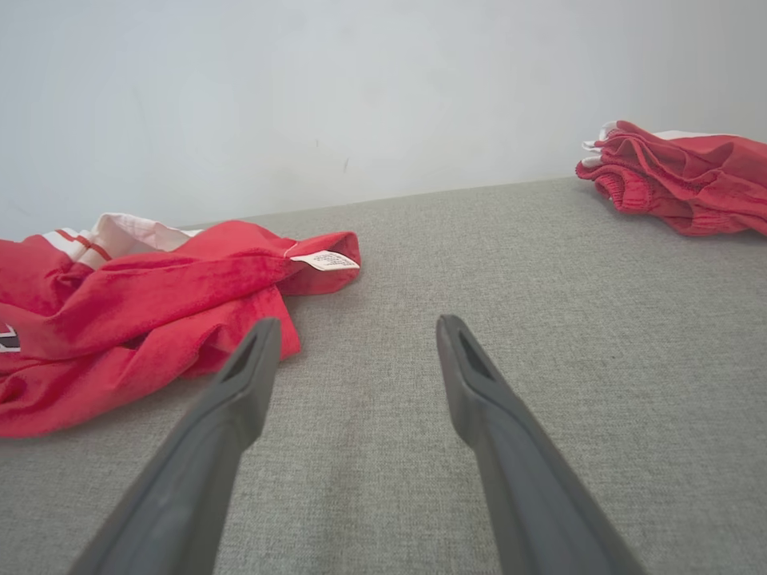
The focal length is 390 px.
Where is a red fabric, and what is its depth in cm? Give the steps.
Pixel: (713, 182)
Edges: (725, 233), (738, 136)
Size in pixels = √((738 - 725)² + (233 - 136)²) = 98 px
True size ≈ 5.8 cm
Distance from the camera = focal length · true size / size in pixels = 390 · 5.8 / 98 = 23.1 cm
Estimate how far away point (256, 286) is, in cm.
22.2
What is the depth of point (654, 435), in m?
0.158
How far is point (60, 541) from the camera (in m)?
0.164
